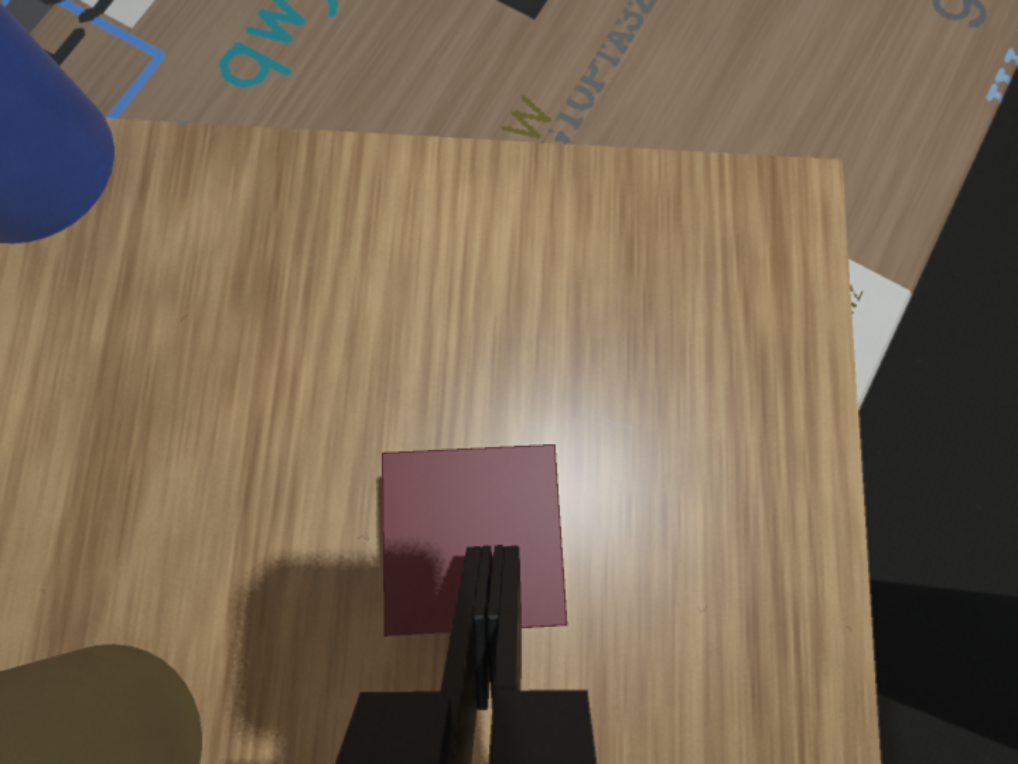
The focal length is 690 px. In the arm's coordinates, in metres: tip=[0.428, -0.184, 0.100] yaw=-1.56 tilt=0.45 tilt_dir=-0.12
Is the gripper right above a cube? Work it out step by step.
Cube: at (464, 514)
Going straight down, the gripper lands at: (494, 578)
Gap right in the image ≈ -0.008 m
Gap up in the image ≈ 0.017 m
Image right, in the arm's axes = (cos(yaw), sin(yaw)) = (cos(-1.56), sin(-1.56)) = (0.011, -1.000)
Image up, in the arm's axes = (-sin(yaw), cos(yaw)) = (1.000, 0.011)
Move = gap right * image right + gap up * image up = -0.008 * (0.011, -1.000) + 0.017 * (1.000, 0.011) = (0.017, 0.008) m
Goal = tip + move = (0.428, -0.184) + (0.017, 0.008) = (0.445, -0.176) m
Distance to move = sqrt(0.017^2 + 0.008^2) = 0.019 m
Lined up (within 0.02 m)? 0.019 < 0.02, so yes
